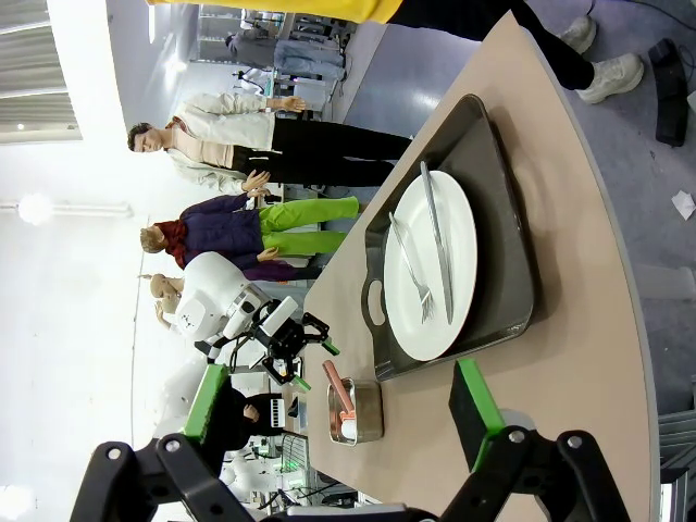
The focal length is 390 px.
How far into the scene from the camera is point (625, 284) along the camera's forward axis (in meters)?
0.26

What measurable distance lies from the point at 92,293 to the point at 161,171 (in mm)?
1863

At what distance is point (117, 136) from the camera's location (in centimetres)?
424.4

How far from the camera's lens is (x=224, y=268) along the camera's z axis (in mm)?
741

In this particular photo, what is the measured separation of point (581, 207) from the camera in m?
0.30

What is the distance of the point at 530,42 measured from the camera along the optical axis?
0.36 metres

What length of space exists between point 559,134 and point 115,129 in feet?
16.82

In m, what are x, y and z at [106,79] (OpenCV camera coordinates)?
(-2.550, -1.977, 3.261)

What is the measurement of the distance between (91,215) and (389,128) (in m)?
4.00

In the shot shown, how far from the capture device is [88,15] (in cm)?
239.4

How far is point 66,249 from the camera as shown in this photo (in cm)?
411.8

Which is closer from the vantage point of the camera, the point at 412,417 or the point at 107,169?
the point at 412,417

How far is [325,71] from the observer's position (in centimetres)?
390.9

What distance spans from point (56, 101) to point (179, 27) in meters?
1.96

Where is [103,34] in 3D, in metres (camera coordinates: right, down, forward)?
(-2.257, -2.155, 2.673)

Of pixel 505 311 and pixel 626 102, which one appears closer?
pixel 505 311

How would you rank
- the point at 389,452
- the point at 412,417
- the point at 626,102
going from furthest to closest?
the point at 626,102
the point at 389,452
the point at 412,417

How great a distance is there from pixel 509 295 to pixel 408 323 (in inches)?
8.41

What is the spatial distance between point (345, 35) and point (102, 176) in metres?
3.59

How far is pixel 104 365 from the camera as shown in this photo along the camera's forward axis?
3.95m

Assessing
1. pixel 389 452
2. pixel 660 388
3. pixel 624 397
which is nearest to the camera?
pixel 624 397

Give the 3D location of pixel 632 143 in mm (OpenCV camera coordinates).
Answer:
(879, -388, 956)
